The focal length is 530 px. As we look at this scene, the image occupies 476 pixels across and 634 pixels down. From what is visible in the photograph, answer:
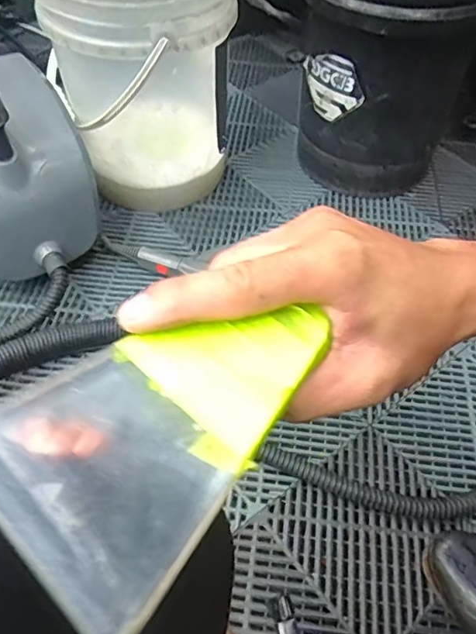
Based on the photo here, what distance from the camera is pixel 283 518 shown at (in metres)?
0.638

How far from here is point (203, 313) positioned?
7.79 inches

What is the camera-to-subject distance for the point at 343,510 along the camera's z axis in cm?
64.5

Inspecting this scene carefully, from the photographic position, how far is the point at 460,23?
0.756 meters

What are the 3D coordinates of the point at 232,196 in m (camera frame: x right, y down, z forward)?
(-0.009, -0.224, 0.997)

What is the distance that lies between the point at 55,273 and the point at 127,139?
245 millimetres

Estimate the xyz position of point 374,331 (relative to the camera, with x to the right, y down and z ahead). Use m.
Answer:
(0.056, 0.006, 0.218)

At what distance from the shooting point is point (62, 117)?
80.1cm

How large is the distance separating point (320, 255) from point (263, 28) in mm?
1299

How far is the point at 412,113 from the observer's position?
3.002 ft

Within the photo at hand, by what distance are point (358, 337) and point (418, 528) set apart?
0.508 metres

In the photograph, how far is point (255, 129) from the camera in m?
1.116

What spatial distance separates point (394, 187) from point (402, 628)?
703 mm

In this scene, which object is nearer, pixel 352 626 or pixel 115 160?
pixel 352 626

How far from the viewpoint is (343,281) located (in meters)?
0.207

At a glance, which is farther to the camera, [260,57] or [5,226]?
[260,57]

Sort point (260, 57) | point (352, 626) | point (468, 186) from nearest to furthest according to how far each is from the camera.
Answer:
point (352, 626) → point (468, 186) → point (260, 57)

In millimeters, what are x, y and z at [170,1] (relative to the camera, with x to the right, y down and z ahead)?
(-87, -408, 701)

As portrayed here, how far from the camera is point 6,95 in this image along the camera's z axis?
2.546 feet

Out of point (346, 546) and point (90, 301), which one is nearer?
point (346, 546)

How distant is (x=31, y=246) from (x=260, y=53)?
822 millimetres

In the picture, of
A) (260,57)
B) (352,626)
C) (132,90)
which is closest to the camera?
(352,626)

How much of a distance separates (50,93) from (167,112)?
18.1 cm
